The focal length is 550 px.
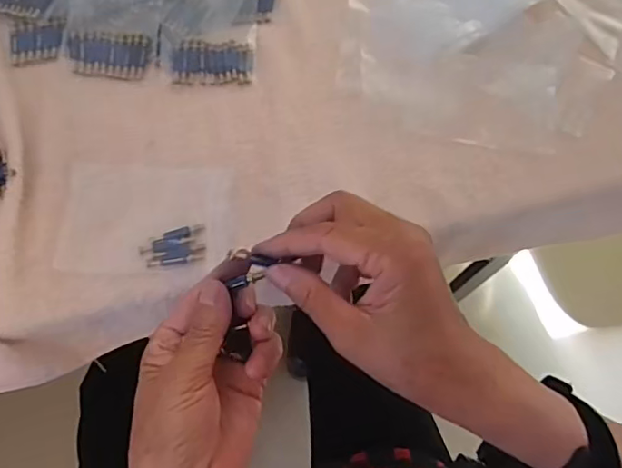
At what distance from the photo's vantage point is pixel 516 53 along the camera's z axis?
46.1cm

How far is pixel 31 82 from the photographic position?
434 mm

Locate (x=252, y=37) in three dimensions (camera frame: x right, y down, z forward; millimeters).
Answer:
(-50, -170, 465)

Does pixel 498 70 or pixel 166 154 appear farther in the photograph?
pixel 498 70

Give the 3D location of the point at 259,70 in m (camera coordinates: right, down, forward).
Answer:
(-0.044, -0.138, 0.454)

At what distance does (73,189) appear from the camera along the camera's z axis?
396 mm

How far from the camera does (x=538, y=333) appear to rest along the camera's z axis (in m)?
1.155

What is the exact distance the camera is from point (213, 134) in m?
0.426

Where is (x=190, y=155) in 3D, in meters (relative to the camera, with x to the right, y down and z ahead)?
(-0.093, -0.060, 0.416)

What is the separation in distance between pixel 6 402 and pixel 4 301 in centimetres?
90.5

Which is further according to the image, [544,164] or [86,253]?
[544,164]

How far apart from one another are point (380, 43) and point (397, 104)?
6.0 centimetres

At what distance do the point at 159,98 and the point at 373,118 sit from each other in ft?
0.574

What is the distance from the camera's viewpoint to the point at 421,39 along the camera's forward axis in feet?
1.534

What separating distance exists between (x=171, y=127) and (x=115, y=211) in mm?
81

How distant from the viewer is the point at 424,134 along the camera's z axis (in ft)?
1.441

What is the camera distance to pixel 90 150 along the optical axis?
0.411m

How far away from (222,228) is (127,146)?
4.21 inches

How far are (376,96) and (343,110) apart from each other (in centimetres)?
3.1

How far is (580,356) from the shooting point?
1.187 m

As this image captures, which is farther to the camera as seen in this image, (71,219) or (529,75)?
(529,75)
